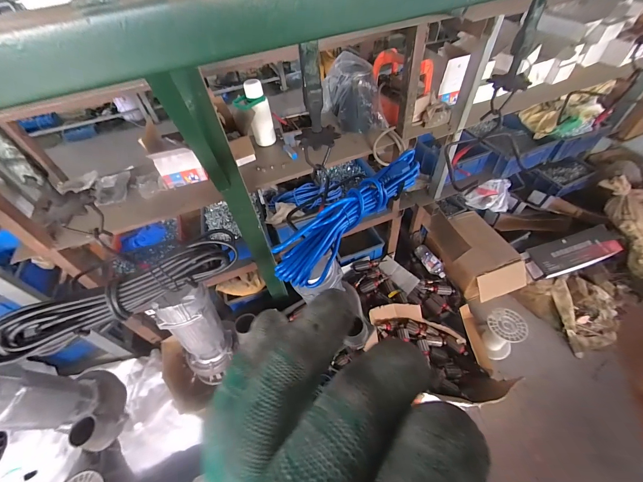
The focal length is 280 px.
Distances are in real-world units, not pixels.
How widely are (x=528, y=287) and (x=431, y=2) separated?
173.7 centimetres

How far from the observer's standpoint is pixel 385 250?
1737mm

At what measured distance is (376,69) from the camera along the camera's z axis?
3.982 feet

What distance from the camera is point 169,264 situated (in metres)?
0.474

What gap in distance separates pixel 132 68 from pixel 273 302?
4.177 feet

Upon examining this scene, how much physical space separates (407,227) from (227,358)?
131.6 cm

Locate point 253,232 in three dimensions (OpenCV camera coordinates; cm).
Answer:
(-25.9, -3.3, 107.4)

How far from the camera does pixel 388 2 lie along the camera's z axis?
359 mm

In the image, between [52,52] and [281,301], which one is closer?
[52,52]

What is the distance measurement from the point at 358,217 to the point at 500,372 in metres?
1.417

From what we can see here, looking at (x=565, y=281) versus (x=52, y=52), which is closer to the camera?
(x=52, y=52)

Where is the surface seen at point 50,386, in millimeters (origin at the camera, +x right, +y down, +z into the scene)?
(-659, 353, 692)

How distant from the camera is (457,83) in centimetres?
127.6

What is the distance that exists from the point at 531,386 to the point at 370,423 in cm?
181.5

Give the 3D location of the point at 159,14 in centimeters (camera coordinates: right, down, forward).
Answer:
(-16.5, -23.1, 29.0)

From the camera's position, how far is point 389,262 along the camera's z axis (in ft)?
5.602

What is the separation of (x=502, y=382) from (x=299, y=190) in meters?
1.348

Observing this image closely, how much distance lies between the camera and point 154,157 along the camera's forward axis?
101.0 cm

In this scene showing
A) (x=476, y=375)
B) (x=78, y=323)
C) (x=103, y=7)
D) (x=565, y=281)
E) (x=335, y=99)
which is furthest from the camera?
(x=565, y=281)

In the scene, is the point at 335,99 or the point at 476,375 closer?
the point at 335,99

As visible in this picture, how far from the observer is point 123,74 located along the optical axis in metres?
0.314

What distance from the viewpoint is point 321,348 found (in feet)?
0.304

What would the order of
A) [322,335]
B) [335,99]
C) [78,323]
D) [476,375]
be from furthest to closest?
1. [476,375]
2. [335,99]
3. [78,323]
4. [322,335]
